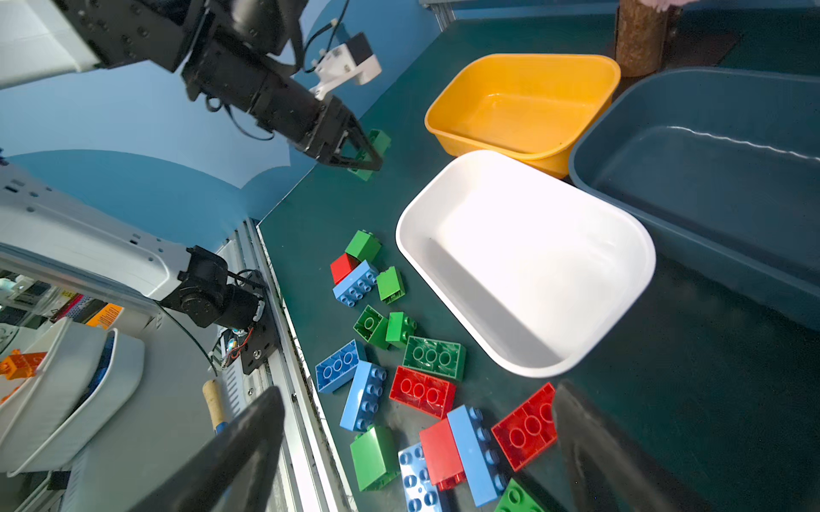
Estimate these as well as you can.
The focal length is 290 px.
**Question:** Is the yellow tub at <519, 103> to the right of the green lego at <374, 452> or to the left of it, in the image?
1: right 2: left
**Answer:** 1

**Question:** would the green lego at <374, 452> travel farther from the camera or closer to it on its way to the yellow tub at <519, 103>?
1: farther 2: closer
**Answer:** 1

**Question:** For the green lego at <374, 452> to reach the yellow tub at <519, 103>, which vertical direction in the image does it need to move?
1: up 2: down
**Answer:** 1

**Question:** Is the measured width of the green lego at <374, 452> above 8 centimeters?
1: Yes 2: No
**Answer:** 2

